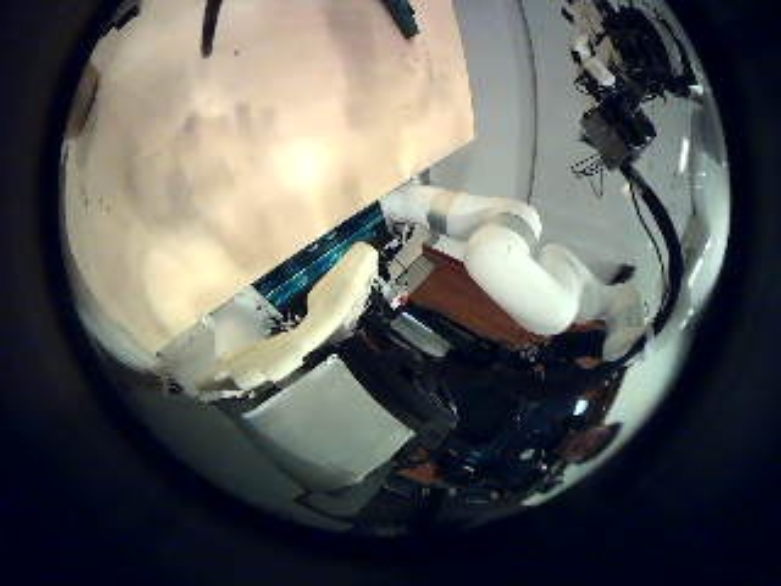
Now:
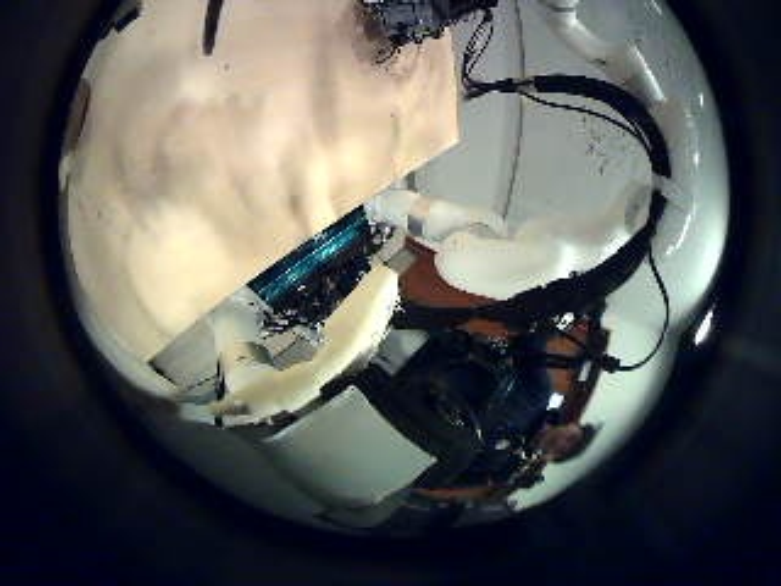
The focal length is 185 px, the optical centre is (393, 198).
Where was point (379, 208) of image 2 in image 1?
[397, 205]
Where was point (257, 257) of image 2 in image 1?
[262, 258]
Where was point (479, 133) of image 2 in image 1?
[495, 132]
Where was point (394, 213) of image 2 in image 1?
[413, 210]
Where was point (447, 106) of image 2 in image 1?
[461, 99]
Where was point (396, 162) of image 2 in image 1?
[409, 159]
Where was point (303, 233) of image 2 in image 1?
[311, 234]
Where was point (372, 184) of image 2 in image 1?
[384, 183]
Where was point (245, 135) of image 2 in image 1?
[250, 131]
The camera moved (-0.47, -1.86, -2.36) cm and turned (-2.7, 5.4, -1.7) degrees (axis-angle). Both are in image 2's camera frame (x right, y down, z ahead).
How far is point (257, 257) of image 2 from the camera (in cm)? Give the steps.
Same point in image 1: (262, 258)
Lens distortion: too large to triangulate
Estimated depth ≈ 25.5 cm
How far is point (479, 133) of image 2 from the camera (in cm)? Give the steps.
Same point in image 1: (495, 132)
Lens distortion: too large to triangulate
Estimated depth ≈ 102.7 cm
